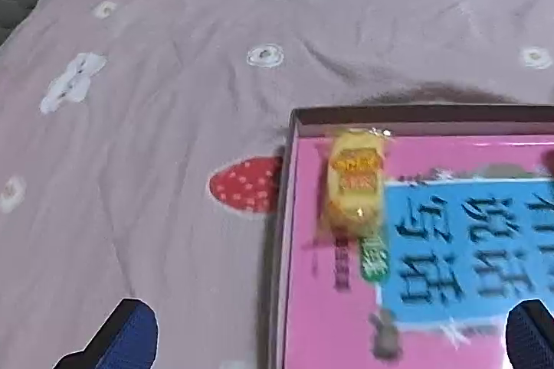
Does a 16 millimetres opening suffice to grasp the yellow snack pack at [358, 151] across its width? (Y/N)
N
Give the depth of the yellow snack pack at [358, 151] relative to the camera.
Close to 342 millimetres.
